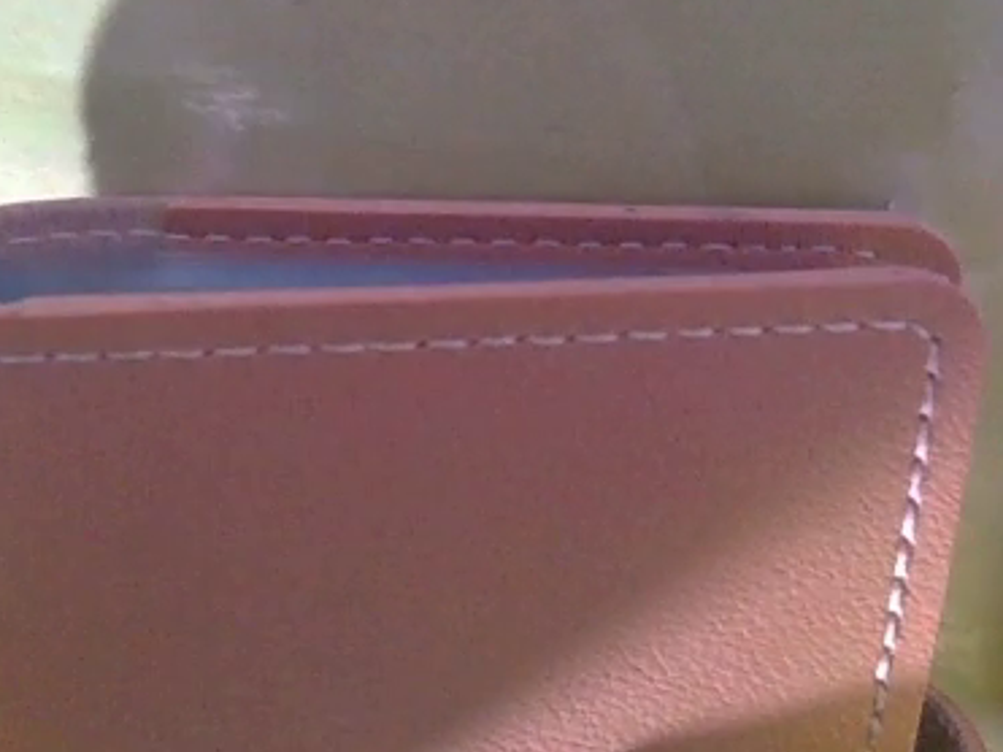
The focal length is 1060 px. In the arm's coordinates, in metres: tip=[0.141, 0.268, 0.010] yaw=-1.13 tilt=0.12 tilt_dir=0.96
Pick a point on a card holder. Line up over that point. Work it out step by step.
Card holder: pixel (412, 539)
Where the gripper would land: (522, 679)
Error right in the picture ≈ -0.005 m
Error up in the picture ≈ 0.029 m
Picture right, in the arm's axes = (cos(yaw), sin(yaw)) = (cos(-1.13), sin(-1.13)) = (0.427, -0.904)
Picture up, in the arm's axes = (-sin(yaw), cos(yaw)) = (0.904, 0.427)
Move = error right * picture right + error up * picture up = -0.005 * (0.427, -0.904) + 0.029 * (0.904, 0.427) = (0.024, 0.017) m
Target = tip + move = (0.141, 0.268) + (0.024, 0.017) = (0.165, 0.285) m
Length of the move = sqrt(0.024^2 + 0.017^2) = 0.029 m
Lined up before moving (within 0.02 m)? 0.029 >= 0.02, so no
